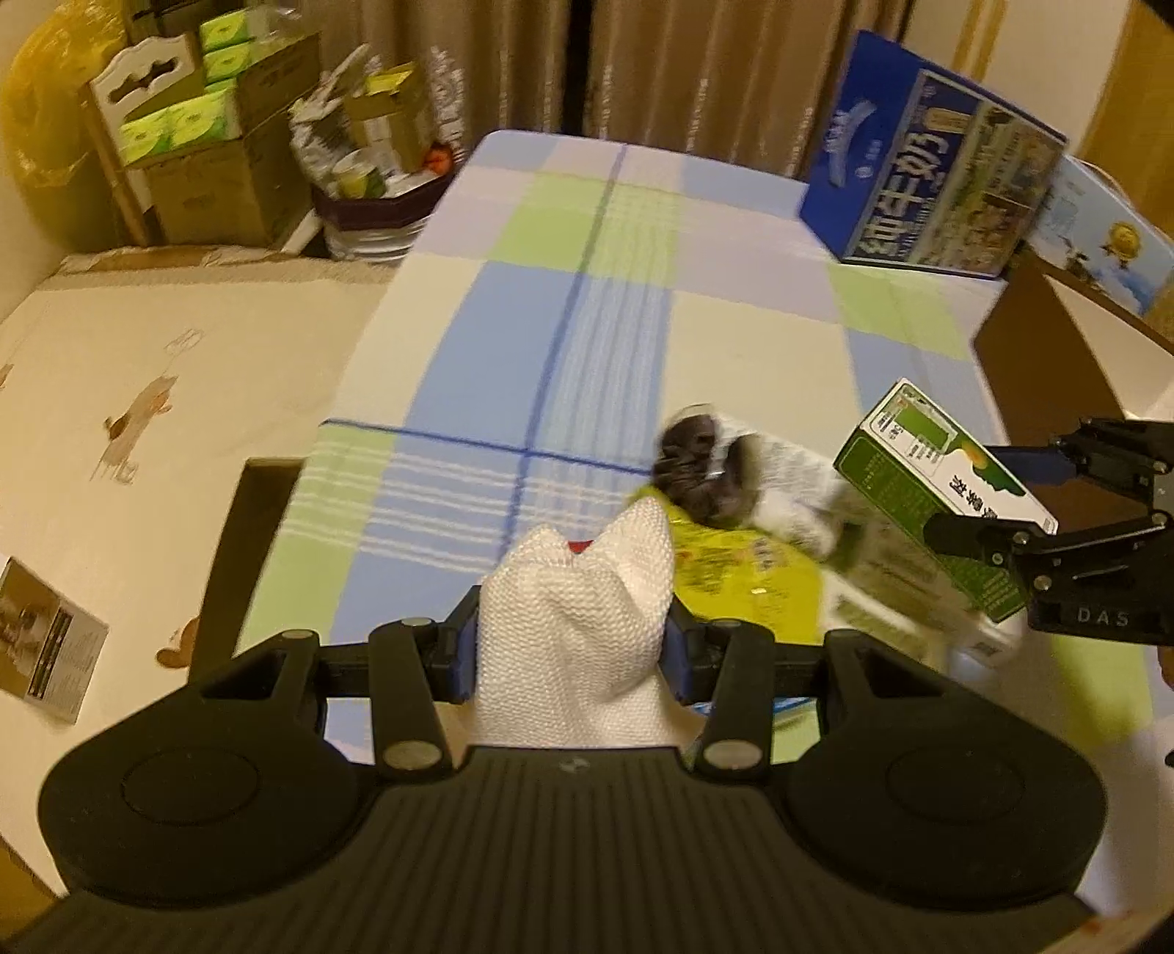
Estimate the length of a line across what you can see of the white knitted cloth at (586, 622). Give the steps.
Real span ≈ 4.3 cm
Edges: (478, 624), (663, 622)
Span in pixels = √((663 - 478)² + (624 - 622)²) = 185 px
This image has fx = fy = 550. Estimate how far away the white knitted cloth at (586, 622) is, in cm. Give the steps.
Depth = focal length × real span / span in pixels = 550 × 4.3 / 185 = 12.8 cm
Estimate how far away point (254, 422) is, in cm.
63.1
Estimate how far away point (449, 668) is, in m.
0.099
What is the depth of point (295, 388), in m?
0.668
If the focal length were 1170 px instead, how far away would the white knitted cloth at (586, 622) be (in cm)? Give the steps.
Depth = focal length × real span / span in pixels = 1170 × 4.3 / 185 = 27.2 cm
